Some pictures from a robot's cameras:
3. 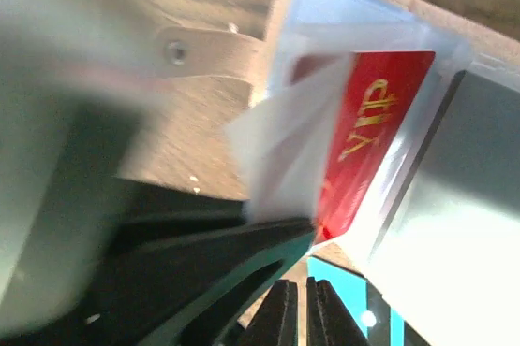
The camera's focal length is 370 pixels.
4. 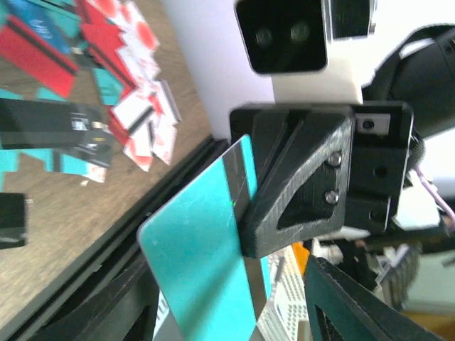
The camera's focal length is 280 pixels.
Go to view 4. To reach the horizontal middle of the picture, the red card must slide right.
